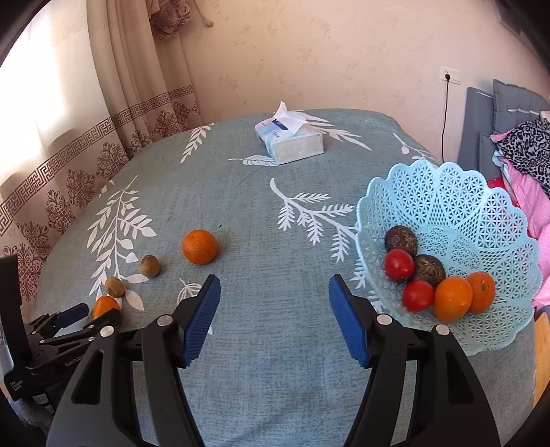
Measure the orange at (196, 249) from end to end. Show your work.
Actual size ≈ 3.8 cm
Endpoints: (187, 259), (212, 234)
Size in pixels = √((212 - 187)² + (259 - 234)²) = 35 px
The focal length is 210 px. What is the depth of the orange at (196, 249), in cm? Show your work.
Distance from the camera = focal length · actual size / size in pixels = 210 · 3.8 / 35 = 22.8 cm
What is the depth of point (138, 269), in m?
0.23
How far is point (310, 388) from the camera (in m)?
0.12
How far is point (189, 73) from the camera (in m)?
0.85
